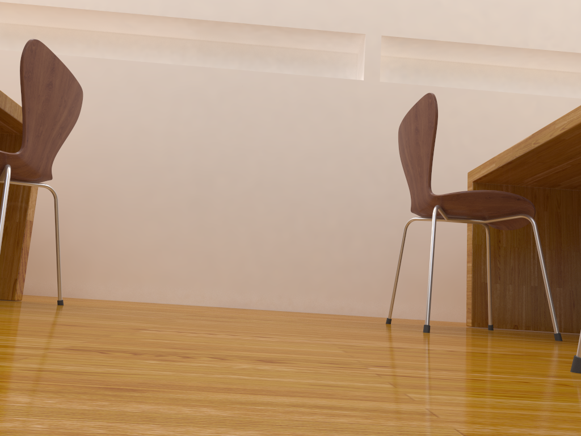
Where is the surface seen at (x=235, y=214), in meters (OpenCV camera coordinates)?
(-0.27, -0.02, 2.48)

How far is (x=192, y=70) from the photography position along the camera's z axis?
258 cm

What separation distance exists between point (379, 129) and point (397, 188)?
320 millimetres

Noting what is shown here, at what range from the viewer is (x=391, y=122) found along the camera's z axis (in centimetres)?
260

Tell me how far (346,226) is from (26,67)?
161 centimetres

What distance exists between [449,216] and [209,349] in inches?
45.4

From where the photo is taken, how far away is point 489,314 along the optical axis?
68.6 inches

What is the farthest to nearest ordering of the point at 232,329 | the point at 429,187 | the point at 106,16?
the point at 106,16
the point at 429,187
the point at 232,329

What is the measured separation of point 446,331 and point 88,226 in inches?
69.2

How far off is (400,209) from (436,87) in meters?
0.68

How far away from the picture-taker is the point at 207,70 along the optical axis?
2.59 metres

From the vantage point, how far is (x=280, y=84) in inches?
102

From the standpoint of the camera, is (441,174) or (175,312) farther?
(441,174)

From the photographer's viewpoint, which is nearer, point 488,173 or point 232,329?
point 232,329

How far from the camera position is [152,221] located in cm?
245

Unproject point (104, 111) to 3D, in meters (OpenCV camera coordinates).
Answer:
(-0.93, -0.53, 2.52)

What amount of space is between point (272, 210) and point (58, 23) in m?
1.59

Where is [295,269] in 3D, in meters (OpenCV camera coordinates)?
(0.03, 0.25, 2.46)

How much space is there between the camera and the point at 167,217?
2460 millimetres

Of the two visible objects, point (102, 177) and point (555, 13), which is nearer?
point (102, 177)

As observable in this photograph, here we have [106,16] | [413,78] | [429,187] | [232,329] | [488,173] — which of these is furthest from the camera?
[413,78]

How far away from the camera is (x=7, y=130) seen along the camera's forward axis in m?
1.68

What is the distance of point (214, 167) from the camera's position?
8.24ft
